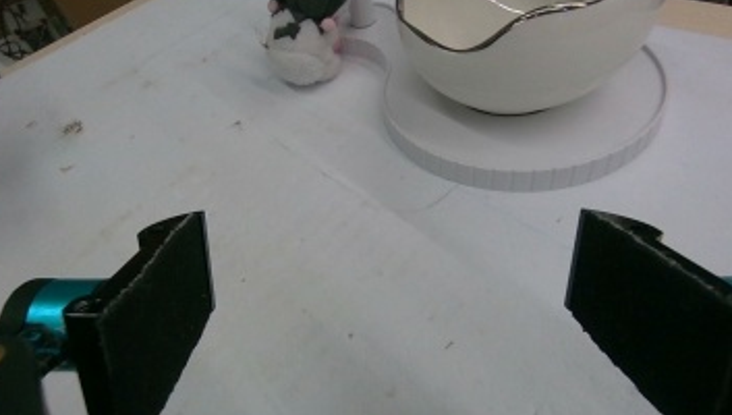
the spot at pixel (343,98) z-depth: 0.329 m
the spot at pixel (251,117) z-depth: 0.333 m
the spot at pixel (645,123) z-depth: 0.247 m
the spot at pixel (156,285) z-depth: 0.076 m
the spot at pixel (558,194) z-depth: 0.241 m
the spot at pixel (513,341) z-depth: 0.193 m
